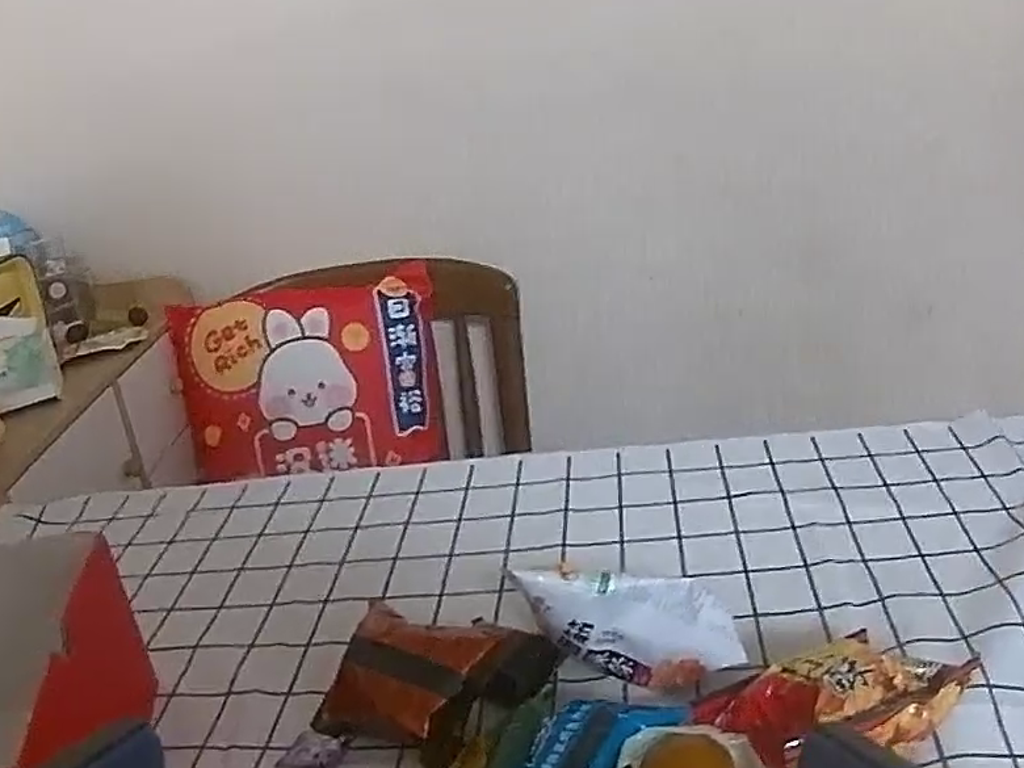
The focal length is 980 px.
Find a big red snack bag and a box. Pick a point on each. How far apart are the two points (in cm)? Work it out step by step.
Big red snack bag: at (298, 381), depth ≈ 123.6 cm
Box: at (7, 653), depth ≈ 54.0 cm
Offset across the image ≈ 25.4 cm
Depth offset = 123.6 − 54.0 = 69.6 cm
Total distance = √(offset across the image² + depth offset²) = √(25.4² + 69.6²) = 74.1 cm
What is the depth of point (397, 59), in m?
1.197
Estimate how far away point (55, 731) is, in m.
0.395
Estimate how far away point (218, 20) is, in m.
1.174
